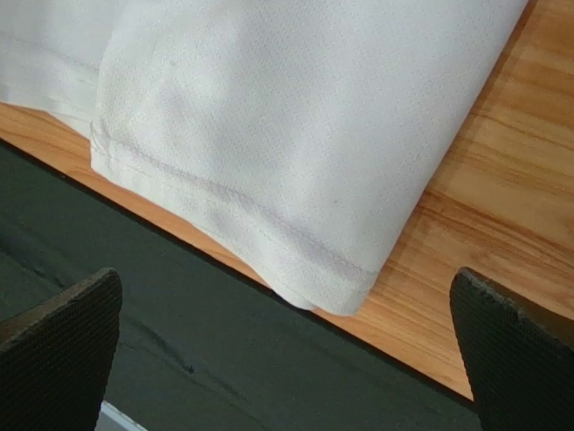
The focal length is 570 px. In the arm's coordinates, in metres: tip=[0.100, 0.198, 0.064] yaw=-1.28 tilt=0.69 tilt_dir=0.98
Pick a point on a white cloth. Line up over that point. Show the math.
White cloth: pixel (300, 17)
Spot straight below the gripper: (354, 214)
Gap right in the picture ≈ -0.019 m
Gap up in the picture ≈ 0.061 m
Picture right, in the arm's axes = (cos(yaw), sin(yaw)) = (cos(-1.28), sin(-1.28)) = (0.287, -0.958)
Picture up, in the arm's axes = (-sin(yaw), cos(yaw)) = (0.958, 0.287)
Move = gap right * picture right + gap up * picture up = -0.019 * (0.287, -0.958) + 0.061 * (0.958, 0.287) = (0.053, 0.036) m
Goal = tip + move = (0.100, 0.198) + (0.053, 0.036) = (0.153, 0.234) m
Length of the move = sqrt(0.053^2 + 0.036^2) = 0.064 m
Lined up to begin with (within 0.02 m)? 0.064 >= 0.02, so no
